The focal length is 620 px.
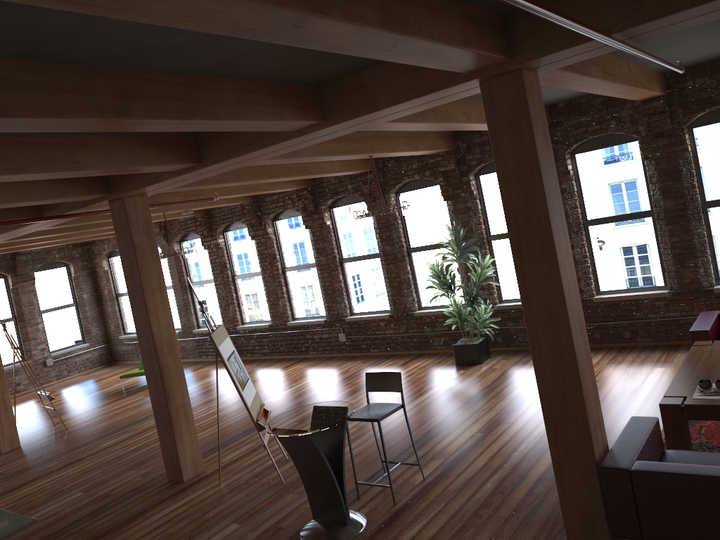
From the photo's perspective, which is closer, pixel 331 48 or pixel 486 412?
pixel 331 48

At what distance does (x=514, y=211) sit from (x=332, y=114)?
1.53 metres

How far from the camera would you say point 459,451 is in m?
5.98

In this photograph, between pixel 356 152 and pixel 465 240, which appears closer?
pixel 356 152

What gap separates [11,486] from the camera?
7.65 meters

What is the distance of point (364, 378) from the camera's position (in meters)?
9.42

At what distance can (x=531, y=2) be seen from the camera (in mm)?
2342

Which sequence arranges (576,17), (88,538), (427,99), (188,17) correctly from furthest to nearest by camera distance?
(88,538)
(427,99)
(576,17)
(188,17)

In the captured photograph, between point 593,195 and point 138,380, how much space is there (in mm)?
9697

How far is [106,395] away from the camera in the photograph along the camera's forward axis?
39.6ft

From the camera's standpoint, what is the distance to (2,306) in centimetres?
1424

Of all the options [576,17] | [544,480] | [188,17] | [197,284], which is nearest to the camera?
[188,17]

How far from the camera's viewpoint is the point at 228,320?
1310 centimetres

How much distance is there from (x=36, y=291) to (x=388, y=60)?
14245mm

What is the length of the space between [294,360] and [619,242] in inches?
247

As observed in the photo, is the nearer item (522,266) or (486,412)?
(522,266)

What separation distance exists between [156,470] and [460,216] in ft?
18.0

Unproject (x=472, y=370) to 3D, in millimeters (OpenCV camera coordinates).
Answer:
(1561, 1805, 8670)

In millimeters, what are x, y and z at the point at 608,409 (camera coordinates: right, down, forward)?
(2502, 1695, 6271)

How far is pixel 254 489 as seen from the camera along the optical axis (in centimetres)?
606

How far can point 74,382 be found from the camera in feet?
46.8

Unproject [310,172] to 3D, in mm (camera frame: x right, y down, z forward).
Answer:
(-708, -980, 8902)

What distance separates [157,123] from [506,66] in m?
2.09
